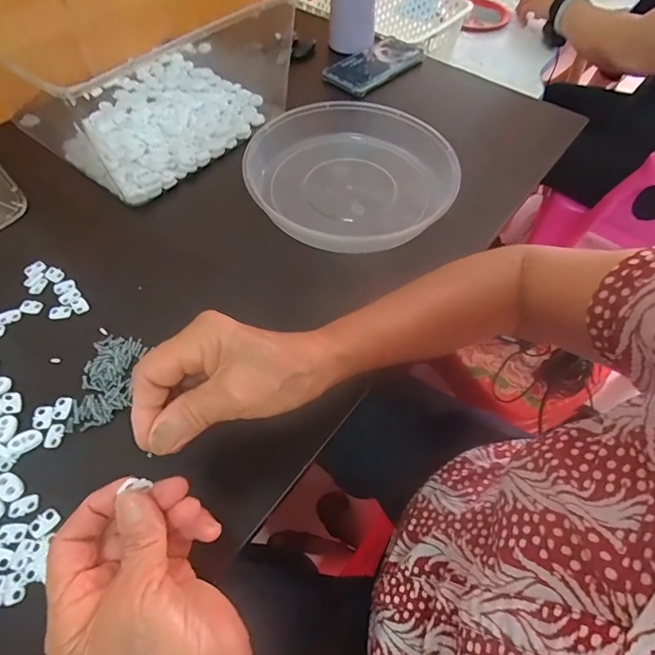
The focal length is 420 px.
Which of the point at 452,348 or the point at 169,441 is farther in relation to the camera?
the point at 452,348

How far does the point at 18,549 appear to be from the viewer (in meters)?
0.286

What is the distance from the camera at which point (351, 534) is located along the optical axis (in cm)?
77.0

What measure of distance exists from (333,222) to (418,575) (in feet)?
1.156

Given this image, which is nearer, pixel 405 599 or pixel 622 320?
pixel 622 320

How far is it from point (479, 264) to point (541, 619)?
23.1 cm

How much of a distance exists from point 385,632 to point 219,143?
1.765 ft

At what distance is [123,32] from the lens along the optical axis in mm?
626

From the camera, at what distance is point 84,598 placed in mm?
201

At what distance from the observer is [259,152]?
18.39 inches

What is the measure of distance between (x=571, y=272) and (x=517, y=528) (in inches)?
7.30

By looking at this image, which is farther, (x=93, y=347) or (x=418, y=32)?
(x=418, y=32)

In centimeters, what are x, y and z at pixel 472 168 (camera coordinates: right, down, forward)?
(25.0, -27.4, 72.6)

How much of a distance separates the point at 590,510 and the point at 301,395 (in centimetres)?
16.5

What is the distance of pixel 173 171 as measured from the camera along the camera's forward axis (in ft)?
1.619

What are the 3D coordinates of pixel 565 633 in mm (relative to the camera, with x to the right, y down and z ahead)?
(110, 141, 194)

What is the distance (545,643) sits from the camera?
0.665 ft

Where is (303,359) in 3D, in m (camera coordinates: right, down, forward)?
(-0.014, 0.019, 0.245)

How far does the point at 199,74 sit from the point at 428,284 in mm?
531

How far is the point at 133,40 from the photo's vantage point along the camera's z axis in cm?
64.0

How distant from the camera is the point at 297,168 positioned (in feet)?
1.635

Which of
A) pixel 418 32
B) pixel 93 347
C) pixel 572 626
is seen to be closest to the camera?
pixel 572 626

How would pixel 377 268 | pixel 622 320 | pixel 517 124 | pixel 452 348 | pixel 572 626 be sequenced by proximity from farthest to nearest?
pixel 517 124
pixel 377 268
pixel 452 348
pixel 622 320
pixel 572 626
